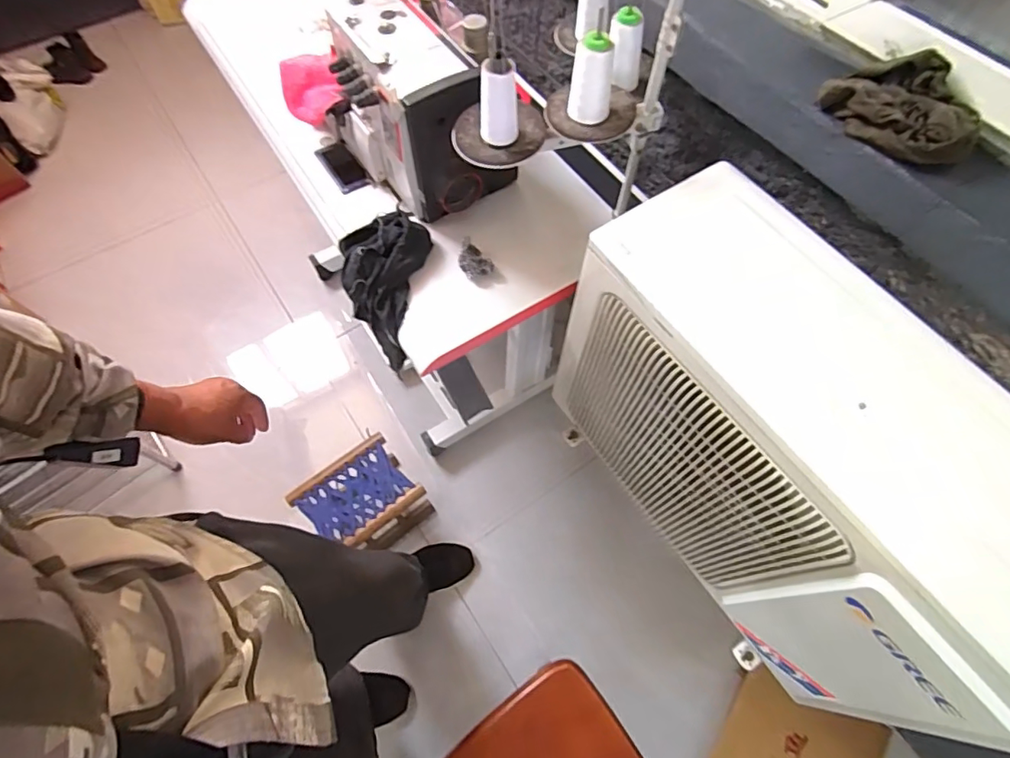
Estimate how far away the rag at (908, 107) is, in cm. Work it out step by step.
Opposite edges: (821, 111), (977, 112)
Physical size ≈ 20.9 cm
Apparent size = √((977 − 821)² + (112 − 111)²) = 156 px
Focal length ≈ 520 px
Depth = focal length × physical size ÷ apparent size = 520 × 20.9 ÷ 156 = 69.7 cm
